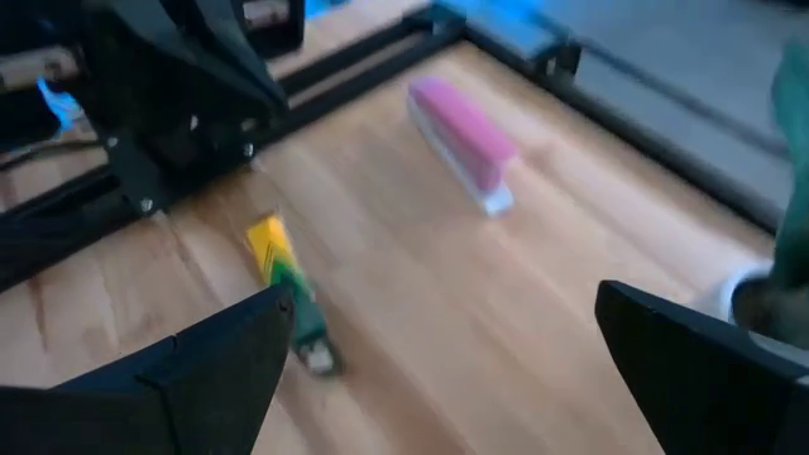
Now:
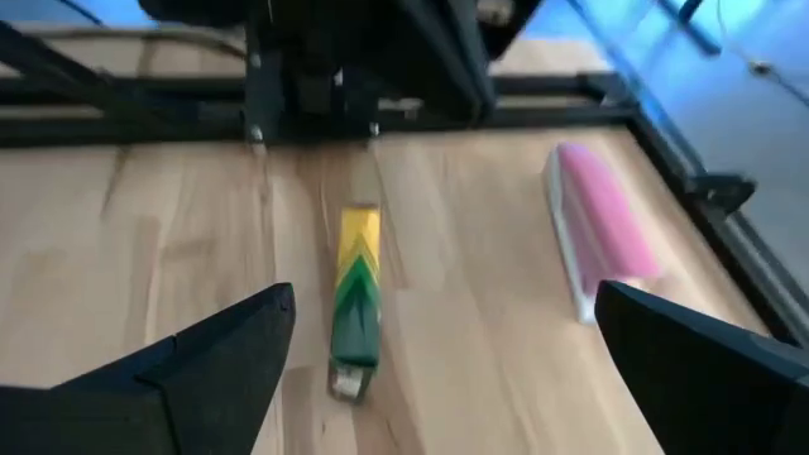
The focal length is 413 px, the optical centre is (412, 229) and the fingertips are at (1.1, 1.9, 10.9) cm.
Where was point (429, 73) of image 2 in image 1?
[229, 97]
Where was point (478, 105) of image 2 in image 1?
[273, 106]
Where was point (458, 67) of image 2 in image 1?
[244, 83]
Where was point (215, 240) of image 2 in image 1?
[159, 311]
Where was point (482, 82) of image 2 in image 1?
[269, 86]
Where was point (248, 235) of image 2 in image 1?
[186, 293]
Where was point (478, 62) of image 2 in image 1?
[257, 71]
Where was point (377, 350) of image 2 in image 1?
[323, 320]
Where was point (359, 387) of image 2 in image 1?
[330, 357]
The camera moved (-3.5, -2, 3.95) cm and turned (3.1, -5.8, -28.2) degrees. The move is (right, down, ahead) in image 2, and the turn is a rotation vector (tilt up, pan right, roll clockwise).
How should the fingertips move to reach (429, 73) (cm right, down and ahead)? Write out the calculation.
Same point in image 1: (229, 97)
Lens distortion: small
With the camera's turn undone = (229, 97) rotated by (-3.1, 5.8, 28.2) degrees = (352, 67)
Shift in x = 352 - 429 = -77 px
Pixels from centre = 352 - 412 = -60 px
Depth = (focal length * move right - pixels from centre * move ahead) / shift = (413 * (-3.5) - (-60) * 3.95) / (-77) = (-1445.5 - (-237)) / (-77) = -1208.5 / (-77) = 15.7 cm
Right of the camera = (x - centre x) * depth / focal length = (429 - 412) * 15.7 / 413 = 0.6 cm
Down from the camera = (y - centre y) * depth / focal length = (73 - 229) * 15.7 / 413 = -5.9 cm
From the fingertips = (right, down, depth) - fingertips = (0.6, -5.9, 15.7) - (1.1, 1.9, 10.9) = (-0.5, -7.8, 4.8) cm
Between the fingers? no
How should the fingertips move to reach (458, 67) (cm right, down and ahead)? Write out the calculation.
Same point in image 1: (244, 83)
Lens distortion: small
With the camera's turn undone = (244, 83) rotated by (-3.1, 5.8, 28.2) degrees = (371, 61)
Shift in x = 371 - 458 = -87 px
Pixels from centre = 371 - 412 = -41 px
Depth = (focal length * move right - pixels from centre * move ahead) / shift = (413 * (-3.5) - (-41) * 3.95) / (-87) = (-1445.5 - (-161.95)) / (-87) = -1283.55 / (-87) = 14.8 cm
Right of the camera = (x - centre x) * depth / focal length = (458 - 412) * 14.8 / 413 = 1.6 cm
Down from the camera = (y - centre y) * depth / focal length = (67 - 229) * 14.8 / 413 = -5.8 cm
From the fingertips = (right, down, depth) - fingertips = (1.6, -5.8, 14.8) - (1.1, 1.9, 10.9) = (0.5, -7.7, 3.9) cm
Between the fingers? no
